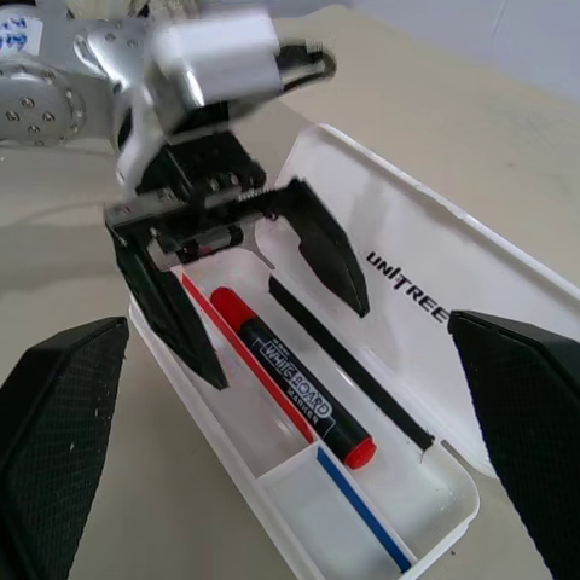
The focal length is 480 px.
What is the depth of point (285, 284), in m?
0.30
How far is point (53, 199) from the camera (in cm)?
36.3
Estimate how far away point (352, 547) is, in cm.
19.6
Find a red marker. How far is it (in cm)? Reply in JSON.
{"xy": [336, 425], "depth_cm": 22.0}
